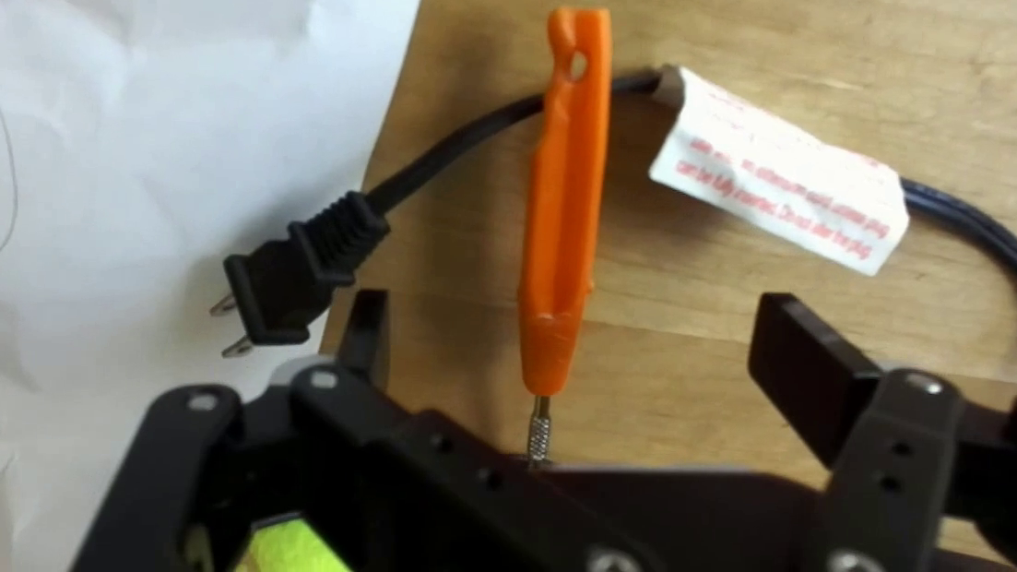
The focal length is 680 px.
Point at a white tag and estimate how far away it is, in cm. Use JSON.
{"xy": [782, 171], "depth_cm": 15.4}
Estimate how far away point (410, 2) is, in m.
0.147
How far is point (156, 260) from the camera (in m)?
0.177
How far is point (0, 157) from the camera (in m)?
0.161
